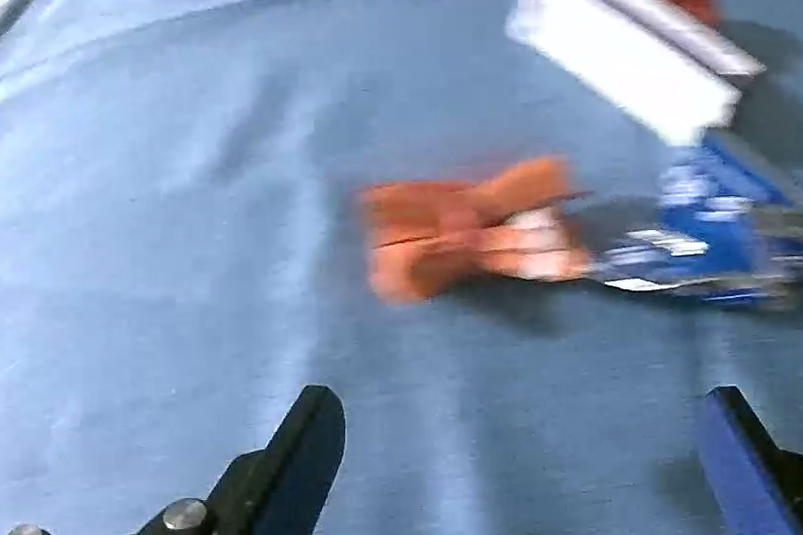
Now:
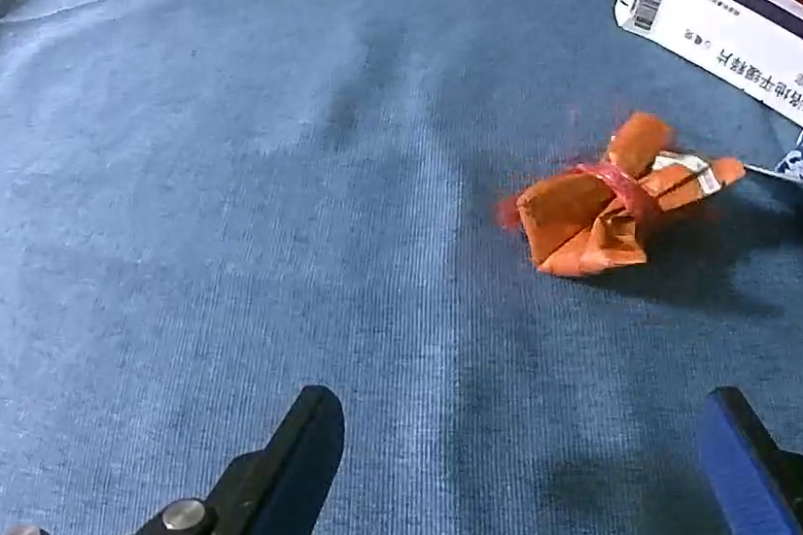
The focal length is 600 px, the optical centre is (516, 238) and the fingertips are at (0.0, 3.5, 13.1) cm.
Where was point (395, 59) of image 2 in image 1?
[285, 96]
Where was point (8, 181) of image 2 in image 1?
out of view
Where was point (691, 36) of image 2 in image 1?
[566, 47]
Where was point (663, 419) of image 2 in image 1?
[509, 418]
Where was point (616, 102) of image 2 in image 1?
[489, 118]
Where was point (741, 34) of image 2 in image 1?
[607, 42]
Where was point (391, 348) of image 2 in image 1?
[254, 355]
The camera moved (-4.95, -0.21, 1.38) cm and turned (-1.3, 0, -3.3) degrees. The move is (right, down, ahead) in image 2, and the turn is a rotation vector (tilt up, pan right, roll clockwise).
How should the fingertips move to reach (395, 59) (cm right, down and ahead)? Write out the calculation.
Match in image 1: (285, 96)
Lens distortion: too large to triangulate
Depth ≈ 23.6 cm
Right of the camera ≈ -5.0 cm
Down from the camera ≈ -7.4 cm
Offset = (right, down, depth) − fingertips = (-5.0, -7.4, 23.6) − (0.0, 3.5, 13.1) = (-5.0, -10.9, 10.5) cm
Would the fingertips close on that exact spot? no
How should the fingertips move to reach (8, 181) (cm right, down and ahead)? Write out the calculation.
Match in image 1: out of view, so can't triangulate
Depth ≈ 17.7 cm
Right of the camera ≈ -20.7 cm
Down from the camera ≈ -2.3 cm
Offset = (right, down, depth) − fingertips = (-20.7, -2.3, 17.7) − (0.0, 3.5, 13.1) = (-20.7, -5.8, 4.6) cm
Would the fingertips close on that exact spot? no
